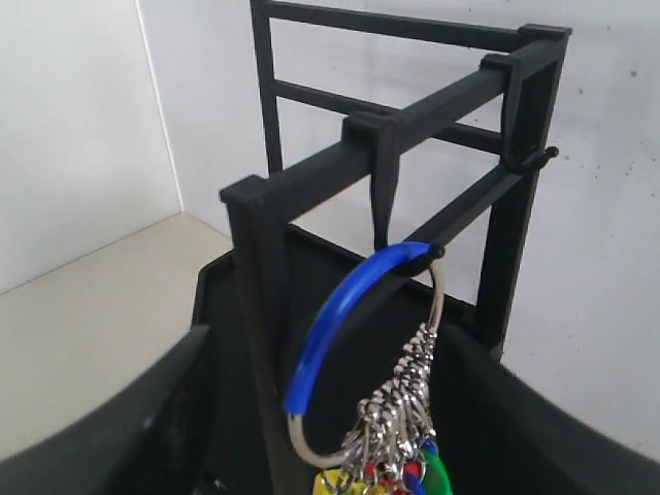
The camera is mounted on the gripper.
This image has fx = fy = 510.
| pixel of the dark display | not visible |
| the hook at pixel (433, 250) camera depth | 17.9 cm |
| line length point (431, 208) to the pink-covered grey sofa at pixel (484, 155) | pink-covered grey sofa not found |
